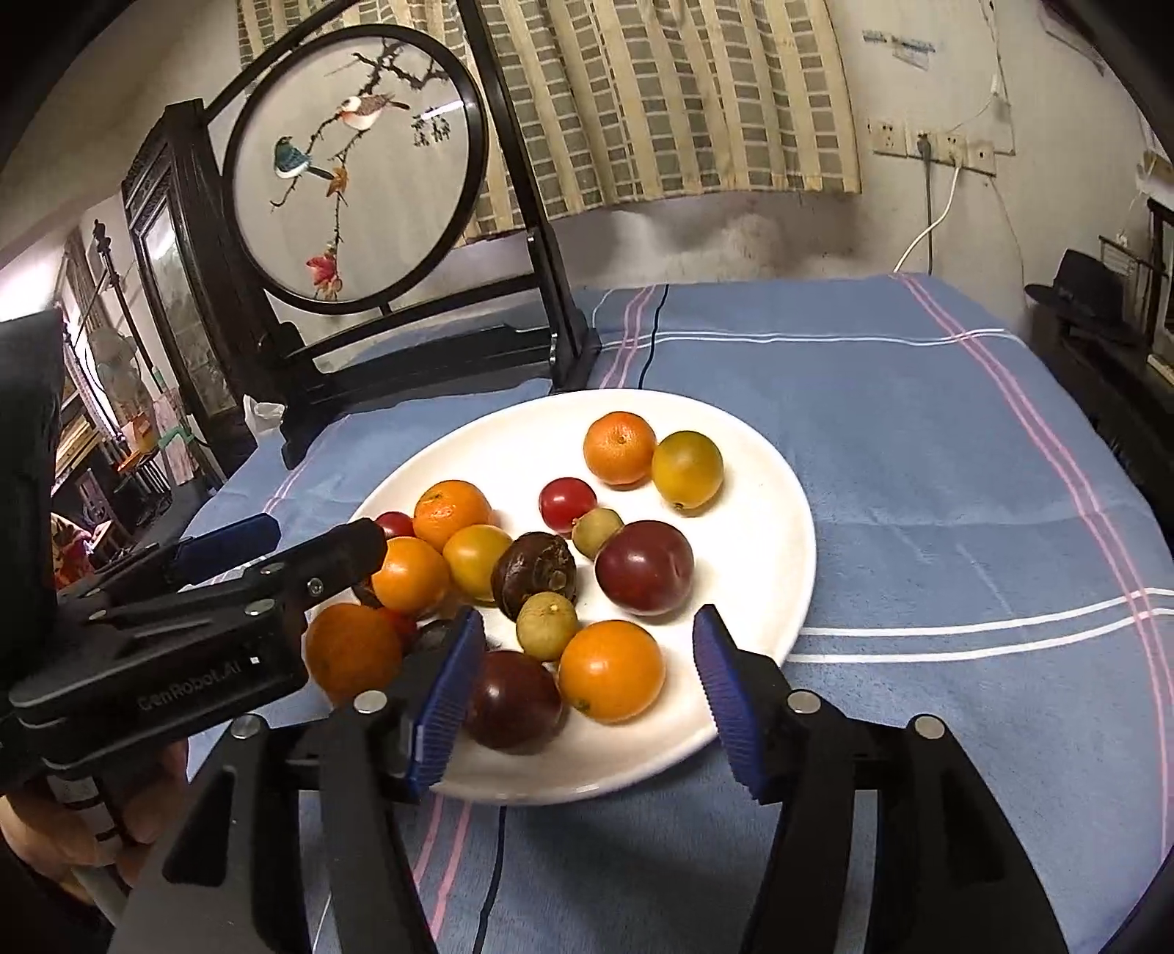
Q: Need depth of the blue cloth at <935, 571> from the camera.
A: 17.2 cm
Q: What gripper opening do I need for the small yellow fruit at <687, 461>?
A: 3.7 cm
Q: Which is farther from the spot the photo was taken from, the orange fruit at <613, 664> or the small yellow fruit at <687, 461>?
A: the small yellow fruit
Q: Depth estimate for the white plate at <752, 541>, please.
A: 20.4 cm
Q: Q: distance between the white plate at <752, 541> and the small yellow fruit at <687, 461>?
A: 5.2 cm
